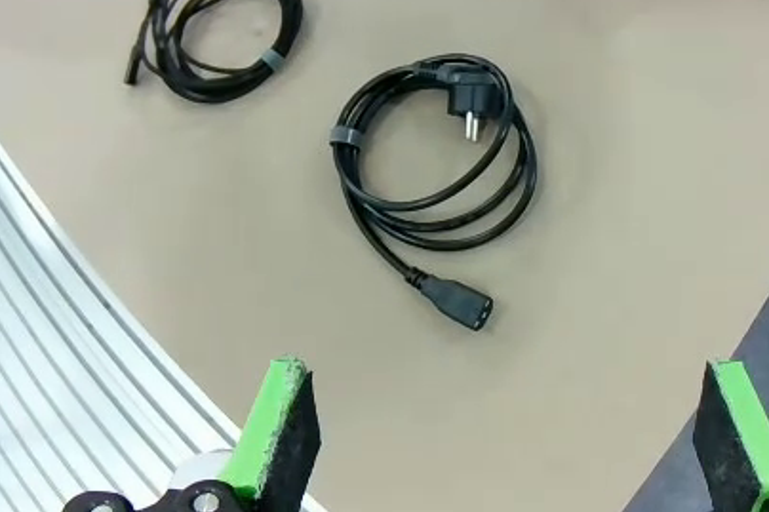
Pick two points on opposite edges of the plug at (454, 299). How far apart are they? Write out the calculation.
Real span ≈ 5.6 cm
Edge pixels: (411, 278), (488, 316)
Apparent span = √((488 - 411)² + (316 - 278)²) = 86 px
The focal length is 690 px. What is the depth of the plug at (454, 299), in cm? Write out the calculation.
Distance = focal length · real span / apparent span = 690 · 5.6 / 86 = 44.9 cm
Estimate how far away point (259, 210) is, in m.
0.479
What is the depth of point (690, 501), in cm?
120.7
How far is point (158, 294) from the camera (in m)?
0.461
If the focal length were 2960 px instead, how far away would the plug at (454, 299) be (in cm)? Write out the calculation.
Distance = focal length · real span / apparent span = 2960 · 5.6 / 86 = 192.7 cm
